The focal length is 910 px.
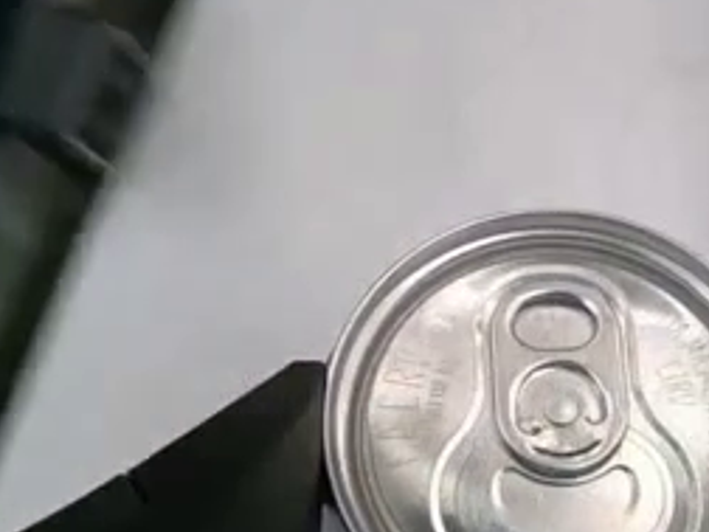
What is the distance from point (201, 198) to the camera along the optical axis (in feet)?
1.18

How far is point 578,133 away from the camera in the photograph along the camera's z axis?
1.148 ft

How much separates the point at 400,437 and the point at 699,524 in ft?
0.11

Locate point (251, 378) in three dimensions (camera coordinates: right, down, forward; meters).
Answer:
(-0.036, 0.041, 0.342)

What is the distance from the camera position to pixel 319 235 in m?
0.35

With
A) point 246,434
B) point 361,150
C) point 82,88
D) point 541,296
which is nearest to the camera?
point 246,434

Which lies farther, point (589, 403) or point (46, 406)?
point (46, 406)

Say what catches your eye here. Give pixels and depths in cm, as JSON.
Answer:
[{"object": "silver canned beverage", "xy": [555, 454], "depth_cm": 9.7}]

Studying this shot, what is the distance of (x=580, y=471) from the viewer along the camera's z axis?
0.313 feet

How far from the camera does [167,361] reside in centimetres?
34.7

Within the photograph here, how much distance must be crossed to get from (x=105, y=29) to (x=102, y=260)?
86 mm

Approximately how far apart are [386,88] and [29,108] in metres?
0.13

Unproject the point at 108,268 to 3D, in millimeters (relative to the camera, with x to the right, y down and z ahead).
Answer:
(-91, 1, 358)

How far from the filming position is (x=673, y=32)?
1.165 ft

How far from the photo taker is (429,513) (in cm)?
9.6

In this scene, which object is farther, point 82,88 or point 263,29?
point 263,29

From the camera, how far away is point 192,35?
14.74 inches

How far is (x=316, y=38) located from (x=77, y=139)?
10.3 cm
